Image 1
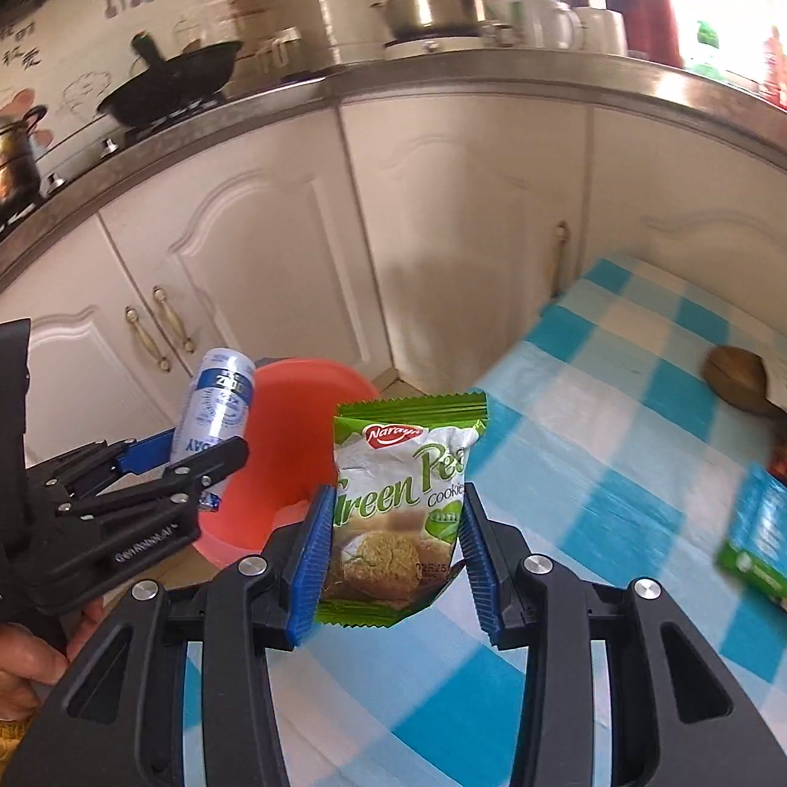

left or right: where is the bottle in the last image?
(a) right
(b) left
b
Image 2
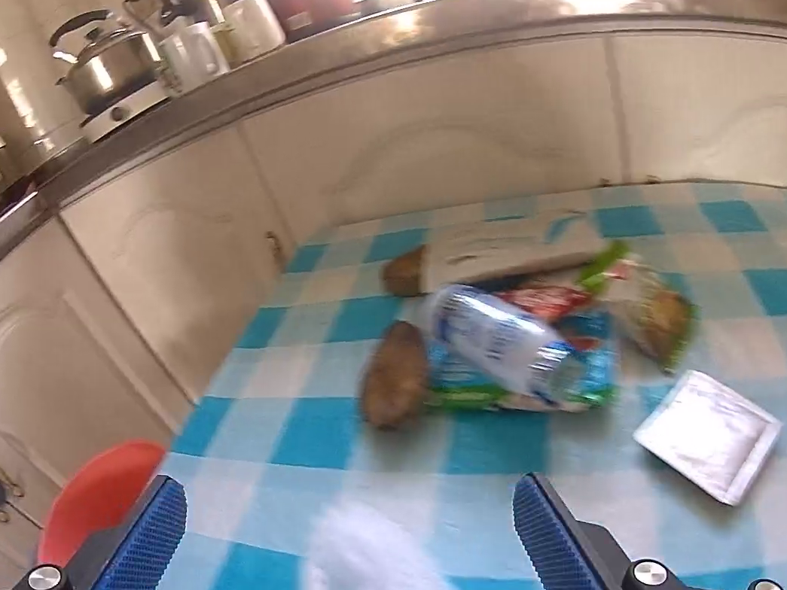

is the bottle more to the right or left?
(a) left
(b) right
b
